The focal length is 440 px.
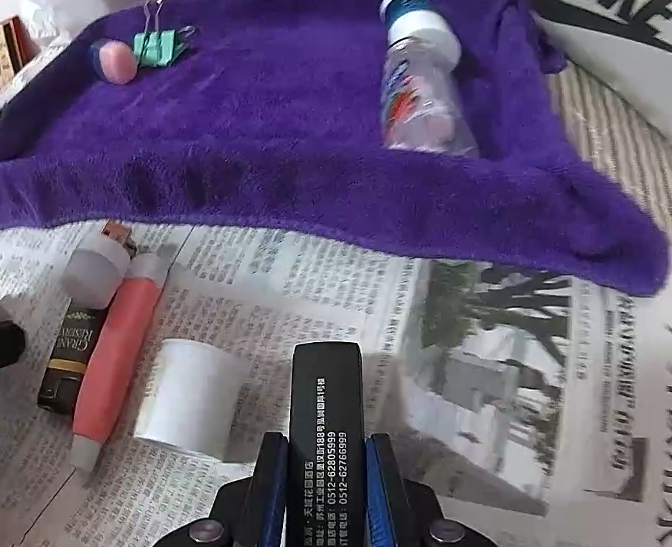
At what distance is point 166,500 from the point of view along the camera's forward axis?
0.396 feet

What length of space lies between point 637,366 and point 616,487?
0.046 metres

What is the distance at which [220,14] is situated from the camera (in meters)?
0.295

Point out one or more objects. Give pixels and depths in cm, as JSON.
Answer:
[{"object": "black lighter", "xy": [324, 477], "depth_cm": 10.2}]

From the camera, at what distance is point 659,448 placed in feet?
0.375

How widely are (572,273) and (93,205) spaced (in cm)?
21.4

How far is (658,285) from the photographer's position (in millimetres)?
144

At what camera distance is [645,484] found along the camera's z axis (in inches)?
4.28

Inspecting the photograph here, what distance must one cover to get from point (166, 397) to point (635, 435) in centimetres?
15.4

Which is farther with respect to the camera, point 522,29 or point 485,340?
point 522,29

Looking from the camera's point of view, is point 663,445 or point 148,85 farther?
point 148,85

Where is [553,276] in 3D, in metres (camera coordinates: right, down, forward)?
(0.084, -0.001, 0.157)

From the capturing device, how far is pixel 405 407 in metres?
0.135

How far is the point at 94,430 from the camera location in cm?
12.6

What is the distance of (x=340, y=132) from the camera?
20.9 cm

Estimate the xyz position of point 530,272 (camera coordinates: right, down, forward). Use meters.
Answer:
(0.075, -0.002, 0.159)

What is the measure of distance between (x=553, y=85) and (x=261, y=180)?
8.09 inches
